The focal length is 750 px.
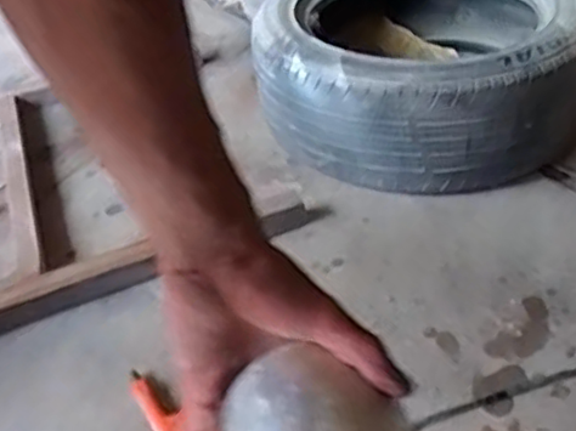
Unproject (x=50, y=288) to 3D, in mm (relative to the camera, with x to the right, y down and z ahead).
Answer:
(-313, 93, 1079)

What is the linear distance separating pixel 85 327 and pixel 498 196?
0.629 metres

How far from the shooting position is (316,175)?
48.62 inches

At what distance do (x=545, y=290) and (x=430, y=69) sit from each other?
348mm

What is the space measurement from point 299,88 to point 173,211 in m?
0.765

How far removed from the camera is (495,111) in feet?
3.491

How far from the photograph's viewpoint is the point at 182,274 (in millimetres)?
426

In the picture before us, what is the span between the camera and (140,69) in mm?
374

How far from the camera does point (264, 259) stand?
16.69 inches

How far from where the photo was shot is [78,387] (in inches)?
38.16

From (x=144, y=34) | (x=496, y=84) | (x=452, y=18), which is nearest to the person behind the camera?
(x=144, y=34)

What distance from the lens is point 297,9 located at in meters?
1.272

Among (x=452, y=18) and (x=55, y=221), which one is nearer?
(x=55, y=221)

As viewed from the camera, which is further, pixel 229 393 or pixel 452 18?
pixel 452 18

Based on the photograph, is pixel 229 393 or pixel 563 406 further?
pixel 563 406

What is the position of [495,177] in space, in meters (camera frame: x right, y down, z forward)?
(0.325, -0.058, 1.150)

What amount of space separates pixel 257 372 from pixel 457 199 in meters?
0.788

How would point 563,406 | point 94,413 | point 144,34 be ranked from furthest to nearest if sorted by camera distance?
point 94,413
point 563,406
point 144,34

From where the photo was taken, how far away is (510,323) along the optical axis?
949mm

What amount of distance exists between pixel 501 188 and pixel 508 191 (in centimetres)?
1.2

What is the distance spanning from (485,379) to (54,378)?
0.522 metres

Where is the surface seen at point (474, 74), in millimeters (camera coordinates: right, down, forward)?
(269, -203, 1049)

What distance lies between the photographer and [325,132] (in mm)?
1156
